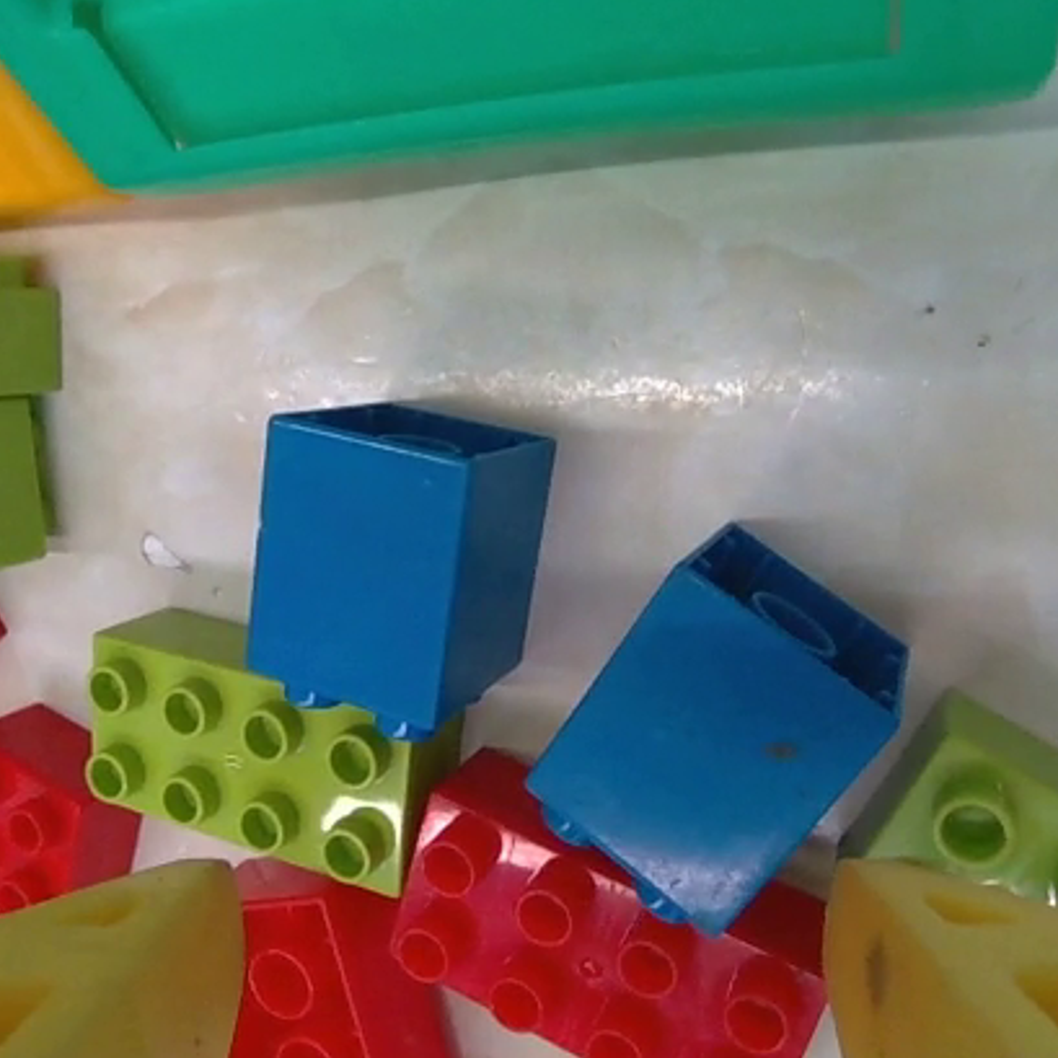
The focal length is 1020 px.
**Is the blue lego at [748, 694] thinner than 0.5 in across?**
no

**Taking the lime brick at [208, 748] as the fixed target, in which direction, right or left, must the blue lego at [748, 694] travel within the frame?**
left

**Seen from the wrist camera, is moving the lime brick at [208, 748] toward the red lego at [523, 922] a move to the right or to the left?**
right

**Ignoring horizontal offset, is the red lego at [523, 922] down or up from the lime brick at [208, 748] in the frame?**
down

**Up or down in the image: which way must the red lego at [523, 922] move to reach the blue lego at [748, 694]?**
up

